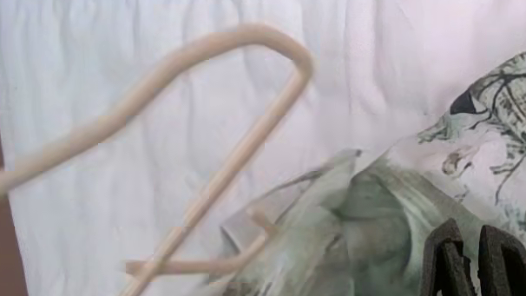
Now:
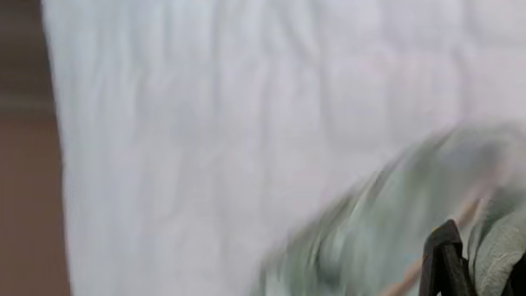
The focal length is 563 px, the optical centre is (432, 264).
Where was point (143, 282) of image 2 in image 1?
[83, 232]
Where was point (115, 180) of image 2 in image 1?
[48, 123]
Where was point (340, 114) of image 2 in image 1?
[259, 48]
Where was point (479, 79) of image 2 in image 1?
[393, 6]
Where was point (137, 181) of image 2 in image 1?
[69, 125]
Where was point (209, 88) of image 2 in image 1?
[130, 20]
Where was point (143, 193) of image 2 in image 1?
[76, 137]
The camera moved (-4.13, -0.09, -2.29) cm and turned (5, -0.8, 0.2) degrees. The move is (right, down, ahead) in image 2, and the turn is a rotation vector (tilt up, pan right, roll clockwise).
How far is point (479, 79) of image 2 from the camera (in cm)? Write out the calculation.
Same point in image 1: (393, 6)
Lens distortion: small
Without the rotation = (393, 6) rotated by (-5, 0.8, -0.2) degrees = (401, 64)
Disparity in x = 401 - 479 = -78 px
Pixels from centre = 401 - 432 = -31 px
Depth = (focal length * move right - pixels from centre * move ahead) / disparity = (563 * (-4.13) - (-31) * (-2.29)) / (-78) = (-2325.19 - 70.99) / (-78) = -2396.18 / (-78) = 30.7 cm
